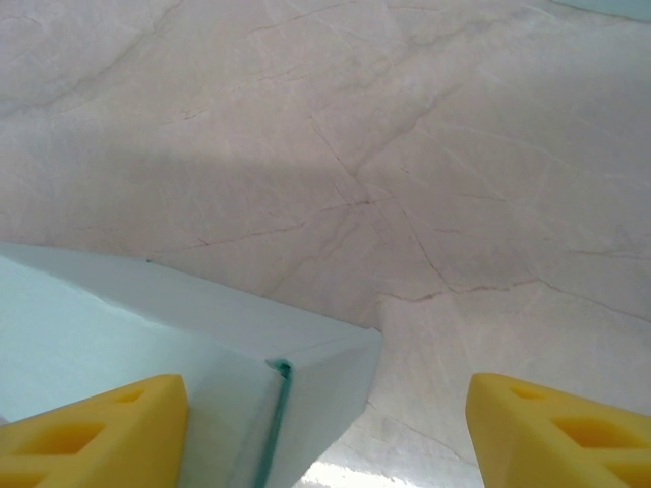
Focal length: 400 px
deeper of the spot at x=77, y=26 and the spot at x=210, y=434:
the spot at x=77, y=26
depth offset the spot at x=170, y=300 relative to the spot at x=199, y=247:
-3.8 in
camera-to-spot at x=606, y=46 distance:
6.6 in
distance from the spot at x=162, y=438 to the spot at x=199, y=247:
6.3 in
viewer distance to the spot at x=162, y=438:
3.2 in
